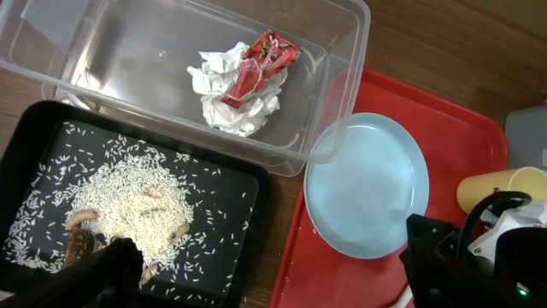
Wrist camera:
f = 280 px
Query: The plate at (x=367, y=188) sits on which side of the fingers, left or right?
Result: right
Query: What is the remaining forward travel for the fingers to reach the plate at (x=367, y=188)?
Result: 24.9cm
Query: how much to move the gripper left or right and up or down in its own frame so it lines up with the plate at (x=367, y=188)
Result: right: 12.9cm / down: 13.5cm
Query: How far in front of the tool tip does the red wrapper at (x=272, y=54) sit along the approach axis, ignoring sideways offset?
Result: 30.1cm
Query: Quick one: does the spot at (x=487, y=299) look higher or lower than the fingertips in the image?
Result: lower
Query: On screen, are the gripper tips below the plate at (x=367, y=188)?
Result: yes
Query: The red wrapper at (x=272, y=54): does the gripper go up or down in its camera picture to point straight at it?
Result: up
